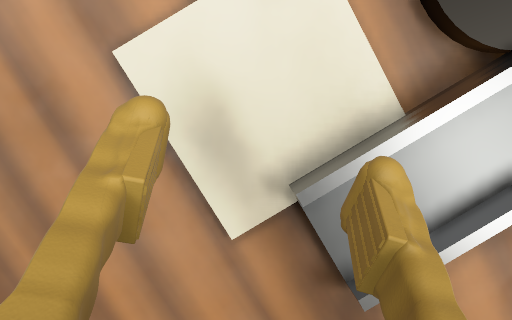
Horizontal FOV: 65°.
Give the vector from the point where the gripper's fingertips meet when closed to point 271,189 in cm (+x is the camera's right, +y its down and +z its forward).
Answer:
(0.6, 1.3, 7.1)

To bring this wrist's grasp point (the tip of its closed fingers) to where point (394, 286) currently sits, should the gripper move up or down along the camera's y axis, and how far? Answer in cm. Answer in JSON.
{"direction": "down", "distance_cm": 3.0}

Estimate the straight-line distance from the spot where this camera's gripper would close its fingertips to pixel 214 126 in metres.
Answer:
0.070

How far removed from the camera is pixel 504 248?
23.0 cm

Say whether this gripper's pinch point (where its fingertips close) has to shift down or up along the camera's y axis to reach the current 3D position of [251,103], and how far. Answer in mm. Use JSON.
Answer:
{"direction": "up", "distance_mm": 30}

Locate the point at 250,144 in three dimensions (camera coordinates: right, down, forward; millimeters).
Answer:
(-3, -8, 202)

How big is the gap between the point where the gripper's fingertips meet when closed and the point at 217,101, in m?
0.072

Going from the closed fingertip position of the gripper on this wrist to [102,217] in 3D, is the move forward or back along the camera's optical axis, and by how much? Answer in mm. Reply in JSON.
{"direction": "back", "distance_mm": 51}

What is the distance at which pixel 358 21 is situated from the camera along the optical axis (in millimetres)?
203

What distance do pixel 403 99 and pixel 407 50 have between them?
0.025 metres

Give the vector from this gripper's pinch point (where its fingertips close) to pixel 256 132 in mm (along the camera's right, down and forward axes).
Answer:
(-1, -16, 65)

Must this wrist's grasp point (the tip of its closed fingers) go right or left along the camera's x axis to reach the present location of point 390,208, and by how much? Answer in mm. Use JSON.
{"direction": "right", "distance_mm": 37}

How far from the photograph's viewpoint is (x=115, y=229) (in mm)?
94

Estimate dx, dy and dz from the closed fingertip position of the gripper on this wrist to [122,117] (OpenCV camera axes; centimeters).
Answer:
(-4.0, -1.4, -2.1)

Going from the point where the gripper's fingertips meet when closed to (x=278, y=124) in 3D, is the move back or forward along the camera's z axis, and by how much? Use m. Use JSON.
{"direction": "forward", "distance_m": 0.066}

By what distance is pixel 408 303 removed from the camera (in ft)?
0.310

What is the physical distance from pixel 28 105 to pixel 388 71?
0.181 meters

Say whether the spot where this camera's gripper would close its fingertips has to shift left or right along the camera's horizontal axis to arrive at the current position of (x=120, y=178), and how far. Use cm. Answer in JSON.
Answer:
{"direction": "left", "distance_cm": 3.3}

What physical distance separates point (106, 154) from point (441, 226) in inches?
7.18

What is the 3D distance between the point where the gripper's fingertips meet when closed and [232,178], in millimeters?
70
